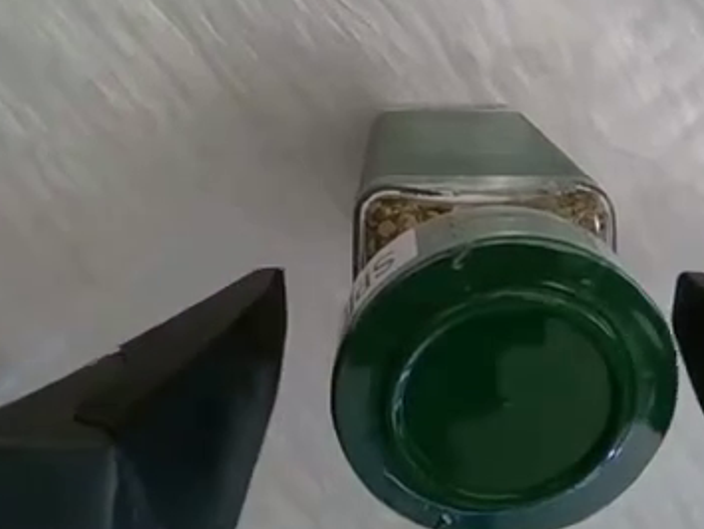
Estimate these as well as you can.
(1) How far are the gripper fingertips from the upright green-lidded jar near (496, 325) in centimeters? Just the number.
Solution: 3.1
